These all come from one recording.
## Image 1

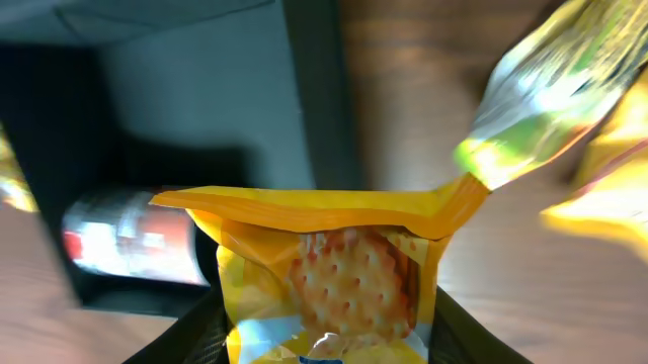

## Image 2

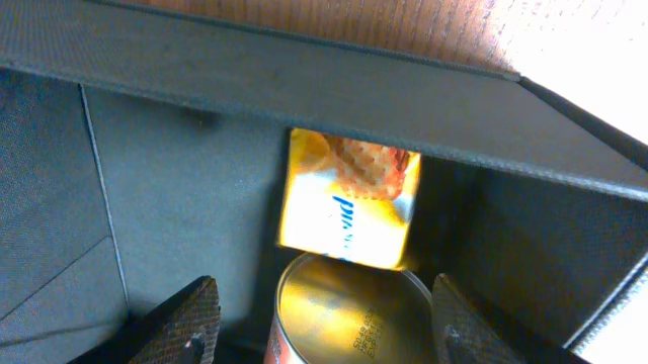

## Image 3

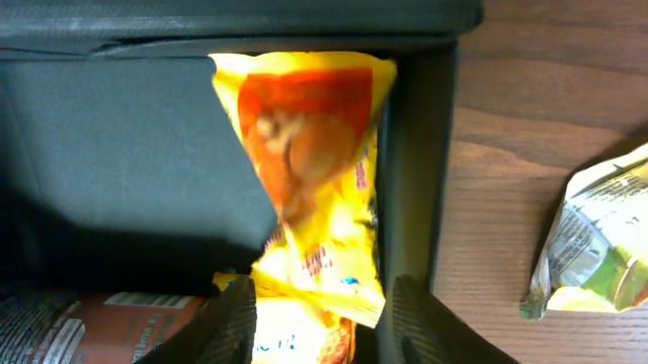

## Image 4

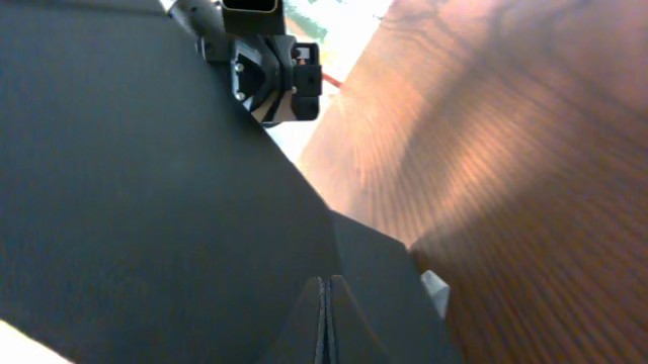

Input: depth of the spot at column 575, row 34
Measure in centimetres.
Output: 23.2 cm
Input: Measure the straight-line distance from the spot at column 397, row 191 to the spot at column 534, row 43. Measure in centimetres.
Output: 18.0 cm
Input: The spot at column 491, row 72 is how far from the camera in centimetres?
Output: 29.9 cm
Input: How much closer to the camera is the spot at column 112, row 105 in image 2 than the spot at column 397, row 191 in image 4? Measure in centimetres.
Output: 20.9 cm
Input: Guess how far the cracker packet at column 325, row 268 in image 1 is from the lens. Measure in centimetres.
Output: 7.1 cm
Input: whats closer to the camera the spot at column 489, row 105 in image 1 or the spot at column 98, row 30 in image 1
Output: the spot at column 489, row 105 in image 1
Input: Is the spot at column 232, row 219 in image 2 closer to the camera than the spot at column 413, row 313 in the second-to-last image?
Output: no
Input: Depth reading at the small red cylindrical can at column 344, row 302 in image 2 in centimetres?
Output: 12.5 cm
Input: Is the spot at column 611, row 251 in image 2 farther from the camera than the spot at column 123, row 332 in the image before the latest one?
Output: no
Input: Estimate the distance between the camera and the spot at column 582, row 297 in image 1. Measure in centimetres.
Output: 20.1 cm
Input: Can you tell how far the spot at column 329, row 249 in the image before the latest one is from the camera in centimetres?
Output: 13.7 cm
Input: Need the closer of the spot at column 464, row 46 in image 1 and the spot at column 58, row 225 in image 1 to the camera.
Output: the spot at column 464, row 46 in image 1
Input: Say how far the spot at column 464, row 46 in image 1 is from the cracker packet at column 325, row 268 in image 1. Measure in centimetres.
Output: 16.4 cm
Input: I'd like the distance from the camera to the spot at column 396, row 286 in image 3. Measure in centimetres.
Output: 8.7 cm
